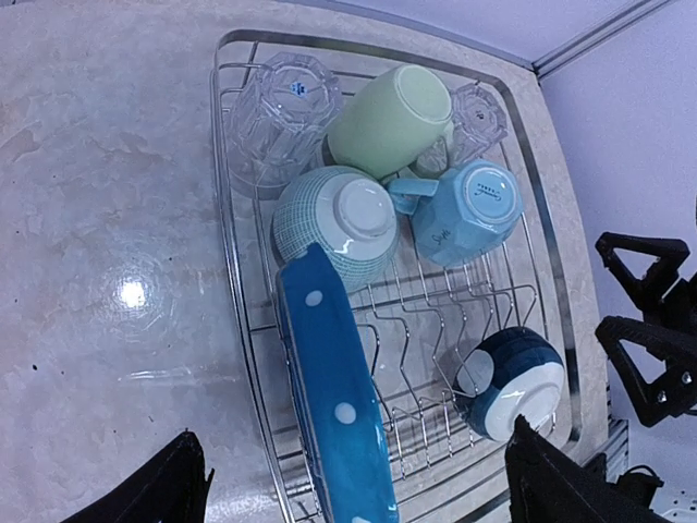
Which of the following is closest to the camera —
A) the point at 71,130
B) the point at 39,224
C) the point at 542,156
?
the point at 39,224

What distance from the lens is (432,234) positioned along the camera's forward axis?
0.33 metres

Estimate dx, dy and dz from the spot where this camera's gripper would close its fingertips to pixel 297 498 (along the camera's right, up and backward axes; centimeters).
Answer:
(-4.8, -16.2, -20.6)

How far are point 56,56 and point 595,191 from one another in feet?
2.76

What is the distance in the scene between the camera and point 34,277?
0.779 ft

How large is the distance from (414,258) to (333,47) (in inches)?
8.88

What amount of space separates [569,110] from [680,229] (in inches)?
12.62

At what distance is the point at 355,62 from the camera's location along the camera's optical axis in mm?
418

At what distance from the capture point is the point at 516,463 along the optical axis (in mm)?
85

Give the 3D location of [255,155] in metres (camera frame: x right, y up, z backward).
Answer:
(-0.070, 0.079, -0.273)

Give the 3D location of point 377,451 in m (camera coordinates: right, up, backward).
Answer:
(0.010, -0.071, -0.133)

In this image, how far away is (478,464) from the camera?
0.40 m

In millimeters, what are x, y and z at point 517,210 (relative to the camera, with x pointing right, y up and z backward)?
(133, 41, -283)

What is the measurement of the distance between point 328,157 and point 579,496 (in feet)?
1.15

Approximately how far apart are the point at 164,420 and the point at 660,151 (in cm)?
78.4

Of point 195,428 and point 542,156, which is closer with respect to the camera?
point 195,428

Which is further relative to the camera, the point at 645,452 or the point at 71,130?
the point at 645,452

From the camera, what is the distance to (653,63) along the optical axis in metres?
0.46

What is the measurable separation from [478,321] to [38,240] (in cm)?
45.4

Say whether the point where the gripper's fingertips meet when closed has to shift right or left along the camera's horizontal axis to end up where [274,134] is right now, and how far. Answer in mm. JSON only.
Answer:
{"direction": "left", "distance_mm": 52}

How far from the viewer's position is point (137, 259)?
0.28m

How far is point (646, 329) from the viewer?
164 mm

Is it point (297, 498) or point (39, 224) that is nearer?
point (39, 224)

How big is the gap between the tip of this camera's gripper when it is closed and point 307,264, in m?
0.11

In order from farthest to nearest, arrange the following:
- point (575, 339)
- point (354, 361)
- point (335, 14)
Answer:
point (575, 339)
point (335, 14)
point (354, 361)

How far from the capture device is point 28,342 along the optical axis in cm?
22.6

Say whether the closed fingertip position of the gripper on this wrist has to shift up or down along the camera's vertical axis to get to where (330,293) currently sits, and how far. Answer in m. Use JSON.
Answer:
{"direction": "up", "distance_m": 0.037}
